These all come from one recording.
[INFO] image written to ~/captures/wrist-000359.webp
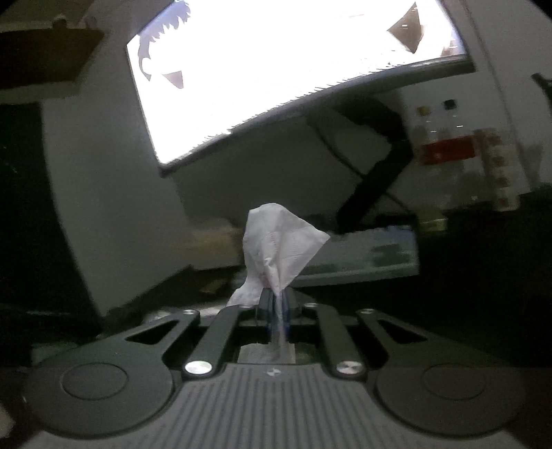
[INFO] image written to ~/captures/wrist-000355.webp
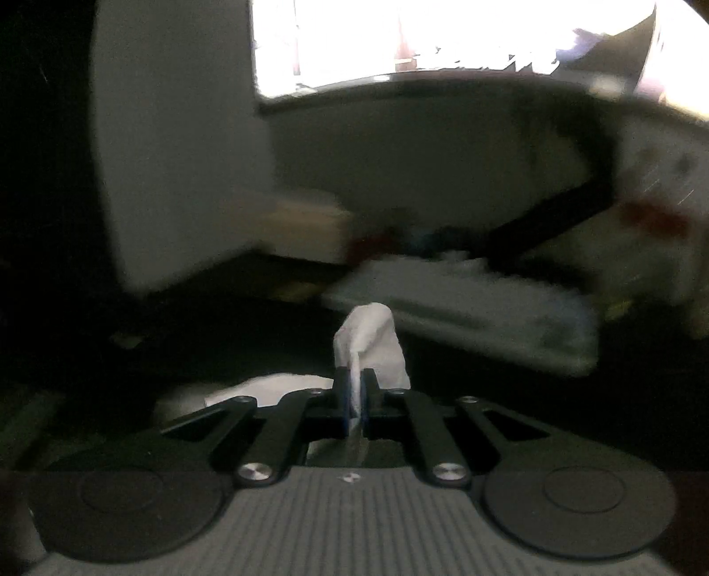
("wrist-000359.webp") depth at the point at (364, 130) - 0.560 m
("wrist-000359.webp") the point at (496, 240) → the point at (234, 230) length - 0.546 m
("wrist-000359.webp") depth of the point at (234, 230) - 0.625 m
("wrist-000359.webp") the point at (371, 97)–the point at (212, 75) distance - 0.348 m
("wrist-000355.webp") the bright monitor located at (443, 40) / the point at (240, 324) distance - 0.389 m
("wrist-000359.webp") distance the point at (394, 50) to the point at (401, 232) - 0.295 m
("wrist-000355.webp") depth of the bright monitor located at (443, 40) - 0.261 m
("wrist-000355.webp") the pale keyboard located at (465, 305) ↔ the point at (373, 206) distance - 0.362 m
